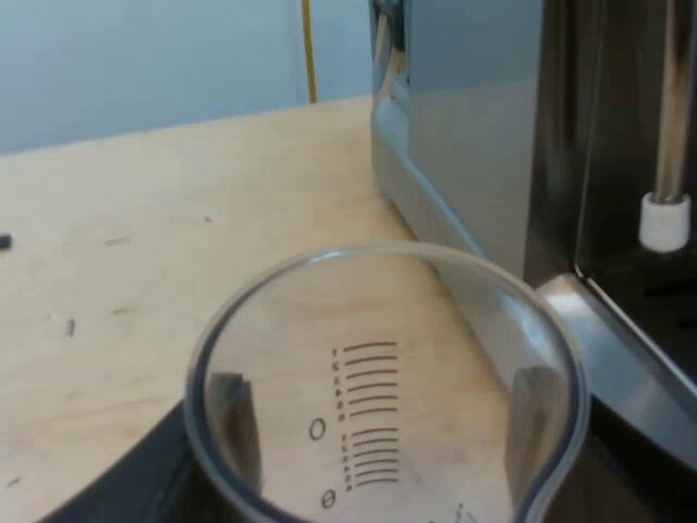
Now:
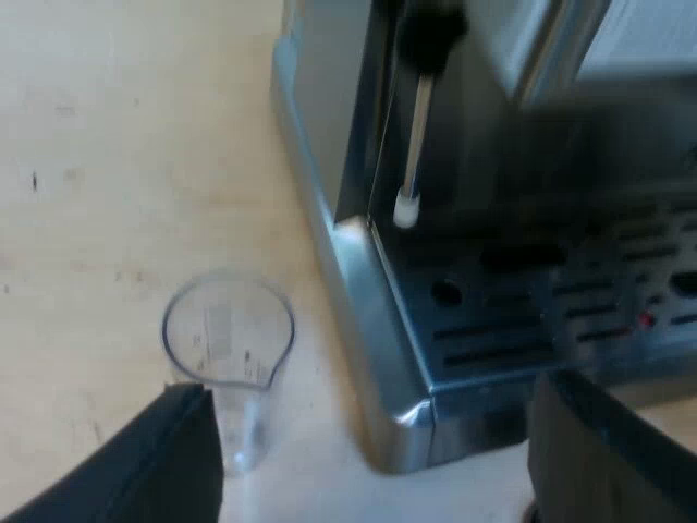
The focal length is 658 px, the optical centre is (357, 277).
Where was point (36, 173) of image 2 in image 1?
[74, 319]
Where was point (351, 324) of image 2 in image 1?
hidden
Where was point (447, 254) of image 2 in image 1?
out of view
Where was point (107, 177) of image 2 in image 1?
[169, 306]
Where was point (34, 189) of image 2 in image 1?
[69, 336]
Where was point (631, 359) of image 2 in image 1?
out of view
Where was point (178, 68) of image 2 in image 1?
[254, 177]
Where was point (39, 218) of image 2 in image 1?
[73, 372]
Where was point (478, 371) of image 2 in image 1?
out of view
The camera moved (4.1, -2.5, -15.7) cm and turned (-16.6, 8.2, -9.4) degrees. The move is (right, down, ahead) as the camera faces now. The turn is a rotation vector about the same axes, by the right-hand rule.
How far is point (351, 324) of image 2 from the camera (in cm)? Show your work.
In image 1: hidden, so can't triangulate
Depth by eye ≈ 35.7 cm
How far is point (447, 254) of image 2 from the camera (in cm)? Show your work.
In image 1: out of view, so can't triangulate
Depth by eye ≈ 37.7 cm
